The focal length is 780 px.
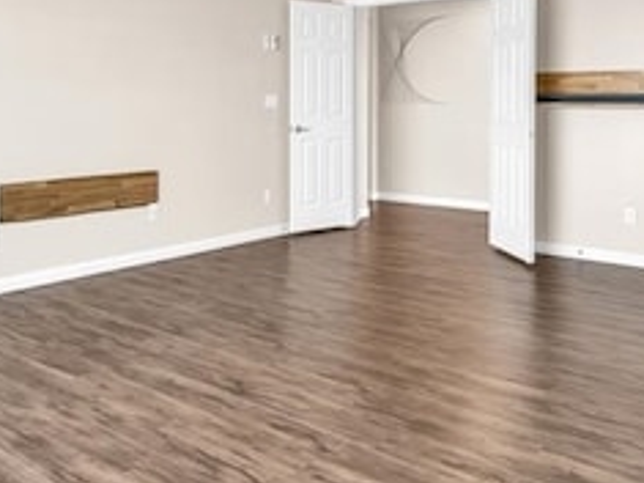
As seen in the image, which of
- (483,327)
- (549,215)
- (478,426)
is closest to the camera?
(478,426)

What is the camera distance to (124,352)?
397 centimetres

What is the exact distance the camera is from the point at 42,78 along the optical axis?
5.03 meters

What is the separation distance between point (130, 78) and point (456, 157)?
4.60m

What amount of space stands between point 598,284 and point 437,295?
117 centimetres

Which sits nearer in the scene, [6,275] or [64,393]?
[64,393]

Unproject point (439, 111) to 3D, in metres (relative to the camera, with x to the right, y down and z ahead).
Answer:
(1.38, -1.58, 9.18)

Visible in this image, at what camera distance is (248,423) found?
314 cm

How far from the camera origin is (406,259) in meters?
6.21

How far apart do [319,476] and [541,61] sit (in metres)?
4.47

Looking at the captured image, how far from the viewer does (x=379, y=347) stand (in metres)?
4.09

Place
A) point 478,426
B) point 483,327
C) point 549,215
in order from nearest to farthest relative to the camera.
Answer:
point 478,426, point 483,327, point 549,215

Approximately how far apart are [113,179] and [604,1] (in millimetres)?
3924

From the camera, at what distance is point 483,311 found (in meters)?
4.76

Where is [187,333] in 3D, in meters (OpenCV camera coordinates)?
(-0.73, 0.46, 4.28)

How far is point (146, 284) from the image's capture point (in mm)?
5315

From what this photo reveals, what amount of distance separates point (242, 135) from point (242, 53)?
702 mm

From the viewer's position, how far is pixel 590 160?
6.10m

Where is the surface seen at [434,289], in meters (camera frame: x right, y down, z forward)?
(0.73, 0.28, 5.27)

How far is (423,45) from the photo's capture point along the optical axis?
30.2ft

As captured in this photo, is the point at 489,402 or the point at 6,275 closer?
the point at 489,402

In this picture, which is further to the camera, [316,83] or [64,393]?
[316,83]

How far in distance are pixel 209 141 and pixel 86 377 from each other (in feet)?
9.99
